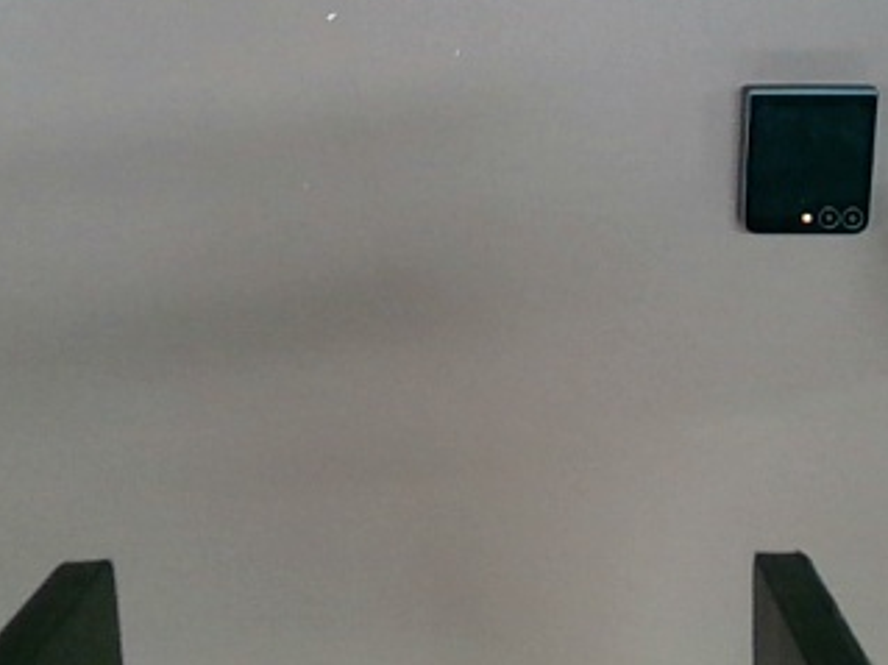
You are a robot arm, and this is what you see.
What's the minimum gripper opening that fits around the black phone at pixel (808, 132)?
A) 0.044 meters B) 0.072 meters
B)
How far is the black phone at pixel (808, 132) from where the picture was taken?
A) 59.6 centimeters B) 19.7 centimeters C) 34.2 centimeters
A)
